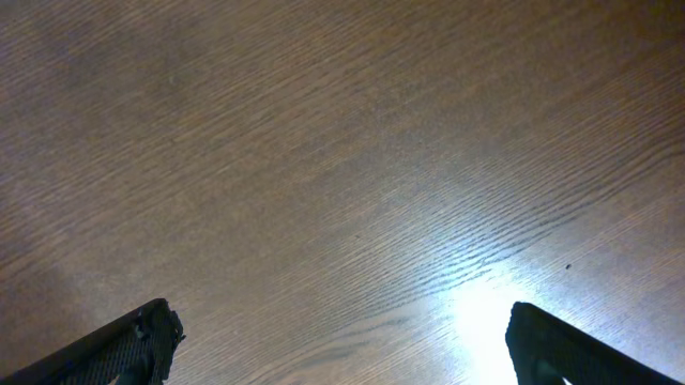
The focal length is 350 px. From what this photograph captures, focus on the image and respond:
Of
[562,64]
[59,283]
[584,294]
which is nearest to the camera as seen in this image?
[59,283]

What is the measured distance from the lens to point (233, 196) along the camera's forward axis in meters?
0.242

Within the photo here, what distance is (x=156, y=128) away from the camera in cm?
23.0

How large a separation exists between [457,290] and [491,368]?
78mm

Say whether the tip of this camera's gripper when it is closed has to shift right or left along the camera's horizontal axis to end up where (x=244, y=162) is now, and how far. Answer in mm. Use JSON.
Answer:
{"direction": "left", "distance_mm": 65}

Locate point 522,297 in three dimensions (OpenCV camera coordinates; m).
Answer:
(0.149, 0.087, 0.281)

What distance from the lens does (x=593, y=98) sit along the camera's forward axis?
0.265 m

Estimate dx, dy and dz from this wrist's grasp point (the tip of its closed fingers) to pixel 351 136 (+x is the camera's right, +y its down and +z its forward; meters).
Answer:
(0.009, -0.074, 0.152)

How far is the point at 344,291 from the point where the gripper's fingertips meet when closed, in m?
0.171

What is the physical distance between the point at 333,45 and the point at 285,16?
0.120 ft

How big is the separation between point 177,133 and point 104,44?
2.74 inches

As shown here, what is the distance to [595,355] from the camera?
0.211 ft

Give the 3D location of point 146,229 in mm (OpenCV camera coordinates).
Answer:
(-133, 26, 237)

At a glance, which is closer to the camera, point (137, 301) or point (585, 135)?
point (137, 301)

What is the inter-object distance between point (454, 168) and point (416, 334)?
13.3cm

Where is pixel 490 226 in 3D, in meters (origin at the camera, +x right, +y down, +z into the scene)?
(0.117, 0.027, 0.269)

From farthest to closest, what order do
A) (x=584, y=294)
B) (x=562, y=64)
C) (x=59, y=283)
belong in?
(x=584, y=294)
(x=562, y=64)
(x=59, y=283)

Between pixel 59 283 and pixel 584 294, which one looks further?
pixel 584 294

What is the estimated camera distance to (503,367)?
288 mm

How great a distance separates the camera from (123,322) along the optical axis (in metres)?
0.076

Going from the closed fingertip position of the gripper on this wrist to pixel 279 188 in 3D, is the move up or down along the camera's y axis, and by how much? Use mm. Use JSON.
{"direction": "up", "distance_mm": 37}

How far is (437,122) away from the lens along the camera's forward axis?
0.829 ft

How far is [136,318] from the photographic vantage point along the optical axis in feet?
0.258

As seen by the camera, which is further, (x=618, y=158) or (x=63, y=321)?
(x=618, y=158)

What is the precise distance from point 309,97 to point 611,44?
233mm

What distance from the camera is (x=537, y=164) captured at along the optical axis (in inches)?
10.50

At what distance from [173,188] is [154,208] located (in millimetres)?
19
